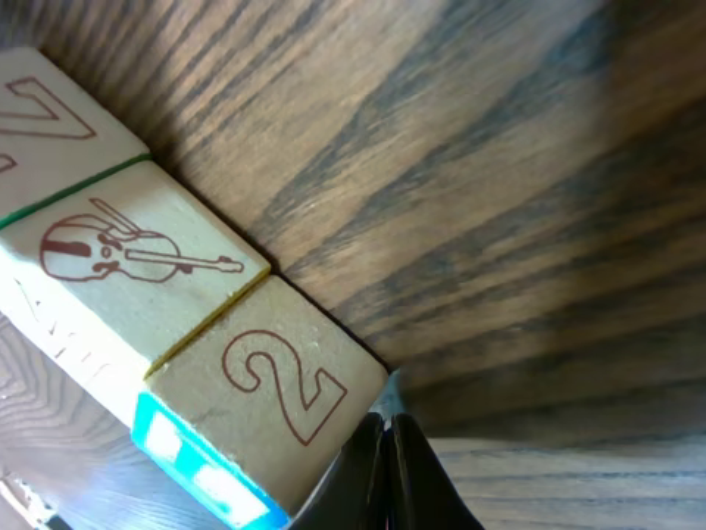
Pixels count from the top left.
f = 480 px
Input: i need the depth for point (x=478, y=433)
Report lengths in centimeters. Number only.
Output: 8.9
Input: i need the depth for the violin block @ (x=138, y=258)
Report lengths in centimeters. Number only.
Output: 8.1
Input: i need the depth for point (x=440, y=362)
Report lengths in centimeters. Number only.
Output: 8.3
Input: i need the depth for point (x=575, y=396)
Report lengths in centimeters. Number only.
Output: 7.1
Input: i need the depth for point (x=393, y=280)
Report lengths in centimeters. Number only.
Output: 7.8
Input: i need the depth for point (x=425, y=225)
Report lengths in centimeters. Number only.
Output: 6.9
